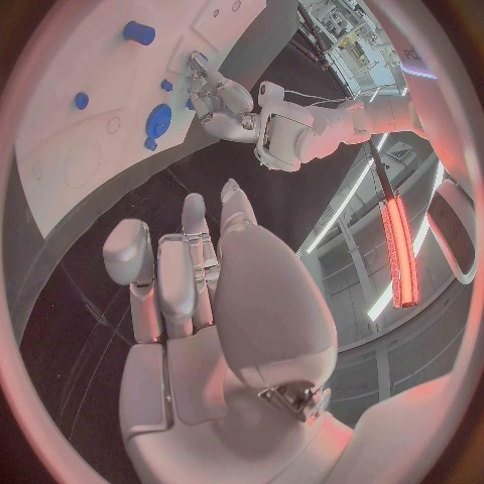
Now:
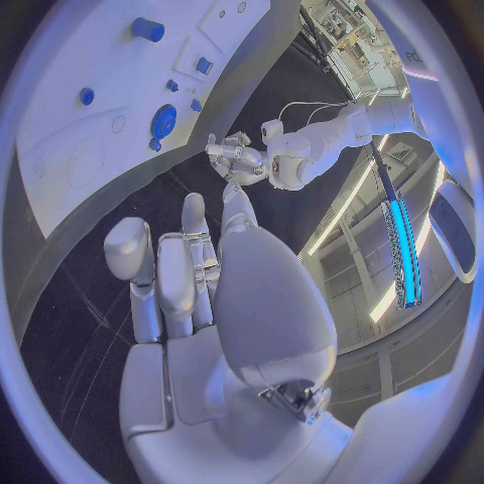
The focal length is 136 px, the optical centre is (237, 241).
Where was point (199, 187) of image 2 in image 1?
[196, 184]
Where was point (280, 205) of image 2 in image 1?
[278, 203]
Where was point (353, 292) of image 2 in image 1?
[351, 291]
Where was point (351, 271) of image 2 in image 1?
[349, 270]
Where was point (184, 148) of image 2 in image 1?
[180, 147]
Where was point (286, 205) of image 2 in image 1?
[284, 203]
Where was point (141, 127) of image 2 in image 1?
[136, 127]
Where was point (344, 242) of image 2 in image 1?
[342, 240]
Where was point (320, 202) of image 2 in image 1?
[318, 200]
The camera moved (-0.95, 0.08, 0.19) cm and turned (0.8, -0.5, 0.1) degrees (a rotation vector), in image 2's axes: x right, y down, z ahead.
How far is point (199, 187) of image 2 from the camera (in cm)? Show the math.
In image 1: (196, 184)
Lens distortion: too large to triangulate
Estimated depth ≈ 87.0 cm
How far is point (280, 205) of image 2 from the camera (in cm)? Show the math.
In image 1: (278, 203)
Lens distortion: too large to triangulate
Estimated depth ≈ 117.5 cm
